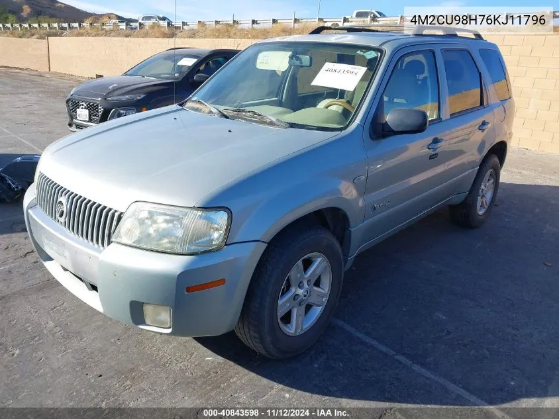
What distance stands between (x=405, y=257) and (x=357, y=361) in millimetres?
1727

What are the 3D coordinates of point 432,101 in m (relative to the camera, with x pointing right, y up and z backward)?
(1.26, 0.89, -3.85)

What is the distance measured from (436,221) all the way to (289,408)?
3.49m

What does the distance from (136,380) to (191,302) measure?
0.74m

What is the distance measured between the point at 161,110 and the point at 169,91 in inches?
157

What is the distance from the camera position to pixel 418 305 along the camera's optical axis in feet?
11.6

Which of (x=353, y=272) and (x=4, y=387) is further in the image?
(x=353, y=272)

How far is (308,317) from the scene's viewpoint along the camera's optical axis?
2.91m

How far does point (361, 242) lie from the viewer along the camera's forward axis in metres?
3.29

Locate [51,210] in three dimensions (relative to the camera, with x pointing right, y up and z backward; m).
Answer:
(-1.35, -0.01, -2.77)

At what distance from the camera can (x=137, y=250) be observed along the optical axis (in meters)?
2.26

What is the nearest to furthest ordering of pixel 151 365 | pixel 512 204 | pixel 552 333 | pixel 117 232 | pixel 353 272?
pixel 117 232
pixel 151 365
pixel 552 333
pixel 353 272
pixel 512 204

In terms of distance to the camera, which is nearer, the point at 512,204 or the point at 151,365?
the point at 151,365

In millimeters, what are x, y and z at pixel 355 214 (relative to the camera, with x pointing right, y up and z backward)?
(501, -31, -3075)

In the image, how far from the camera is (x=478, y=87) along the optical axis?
4.57 m

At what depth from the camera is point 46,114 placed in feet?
37.9

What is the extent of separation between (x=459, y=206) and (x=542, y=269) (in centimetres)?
101

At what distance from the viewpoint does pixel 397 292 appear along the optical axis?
12.2 ft

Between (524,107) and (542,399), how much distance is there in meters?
8.43

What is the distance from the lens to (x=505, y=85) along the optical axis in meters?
5.19

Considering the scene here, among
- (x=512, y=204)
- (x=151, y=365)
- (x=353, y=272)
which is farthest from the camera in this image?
(x=512, y=204)

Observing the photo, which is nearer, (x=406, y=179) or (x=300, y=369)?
(x=300, y=369)

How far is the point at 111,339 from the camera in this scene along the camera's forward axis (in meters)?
2.94
